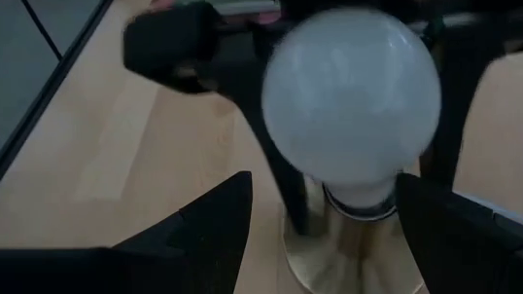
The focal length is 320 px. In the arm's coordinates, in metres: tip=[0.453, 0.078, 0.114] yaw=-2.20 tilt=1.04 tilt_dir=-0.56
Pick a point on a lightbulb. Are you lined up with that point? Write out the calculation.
Lightbulb: at (349, 99)
Going straight down, the gripper lands at: (331, 271)
Offset right in the picture ≈ 0.010 m
Offset up in the picture ≈ 0.017 m
Picture right, in the arm's axes = (cos(yaw), sin(yaw)) = (cos(-2.20), sin(-2.20)) = (-0.589, -0.808)
Picture up, in the arm's axes = (-sin(yaw), cos(yaw)) = (0.808, -0.589)
Move = offset right × picture right + offset up × picture up = 0.010 × (-0.589, -0.808) + 0.017 × (0.808, -0.589) = (0.008, -0.018) m
Goal = tip + move = (0.453, 0.078) + (0.008, -0.018) = (0.461, 0.060) m
Length of the move = √(0.008² + (-0.018)²) = 0.01970 m
Lined up (within 0.02 m)? 0.01970 < 0.02, so yes
